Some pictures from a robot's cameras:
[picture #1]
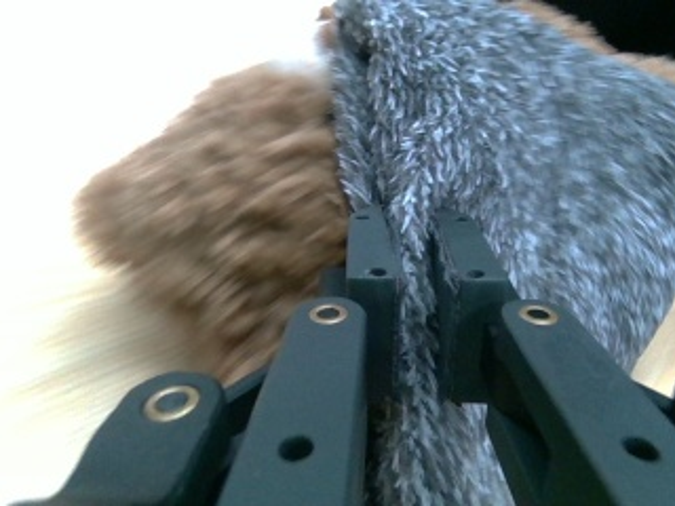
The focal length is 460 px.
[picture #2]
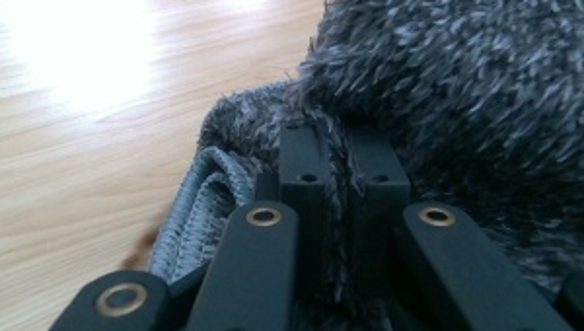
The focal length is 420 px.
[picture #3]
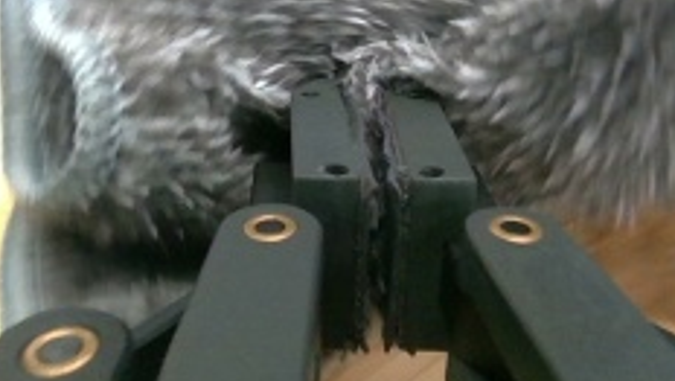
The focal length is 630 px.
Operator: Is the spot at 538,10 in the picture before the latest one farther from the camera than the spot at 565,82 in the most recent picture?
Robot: no
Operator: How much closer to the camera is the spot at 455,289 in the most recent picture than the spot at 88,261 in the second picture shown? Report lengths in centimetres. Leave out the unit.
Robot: 12.9
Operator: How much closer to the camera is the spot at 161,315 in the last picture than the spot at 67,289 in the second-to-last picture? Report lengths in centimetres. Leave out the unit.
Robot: 12.9
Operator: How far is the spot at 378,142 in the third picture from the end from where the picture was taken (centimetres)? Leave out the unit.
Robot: 11.6
